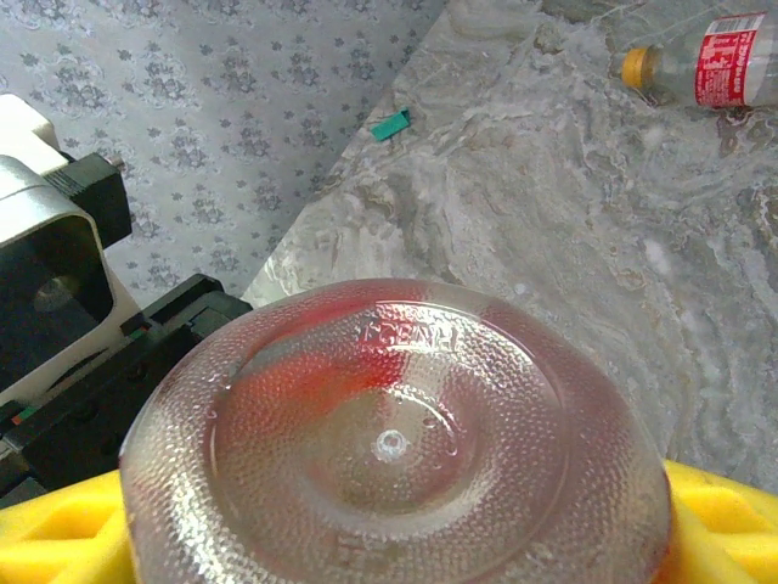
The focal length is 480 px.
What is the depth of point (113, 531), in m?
0.064
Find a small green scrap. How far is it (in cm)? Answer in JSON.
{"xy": [392, 122], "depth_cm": 60.4}
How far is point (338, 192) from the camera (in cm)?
64.8
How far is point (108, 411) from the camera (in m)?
0.135
